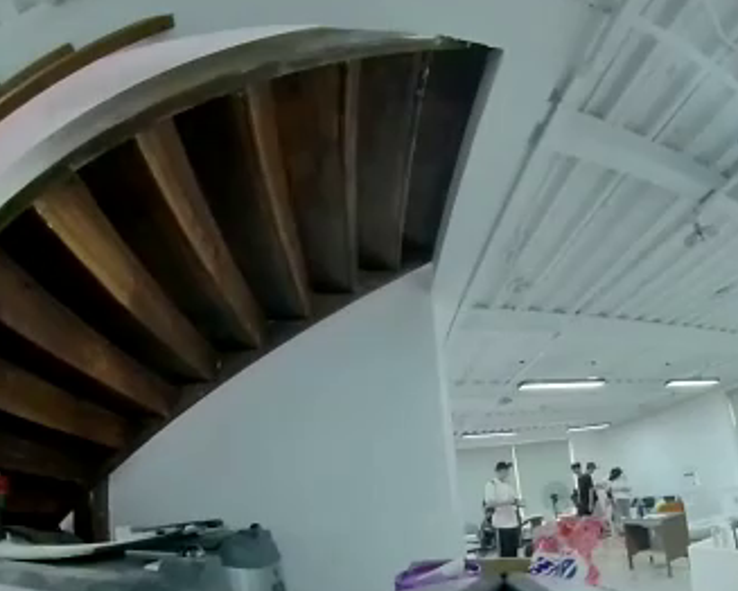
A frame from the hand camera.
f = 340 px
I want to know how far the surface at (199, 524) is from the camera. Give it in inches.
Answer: 41.5 inches.
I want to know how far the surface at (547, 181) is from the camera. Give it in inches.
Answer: 63.8 inches.
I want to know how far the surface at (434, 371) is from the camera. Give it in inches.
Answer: 69.1 inches.
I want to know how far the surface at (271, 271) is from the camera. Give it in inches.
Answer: 58.6 inches.
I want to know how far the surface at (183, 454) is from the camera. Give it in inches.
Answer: 59.3 inches.
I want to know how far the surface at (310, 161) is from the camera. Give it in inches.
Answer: 48.4 inches.
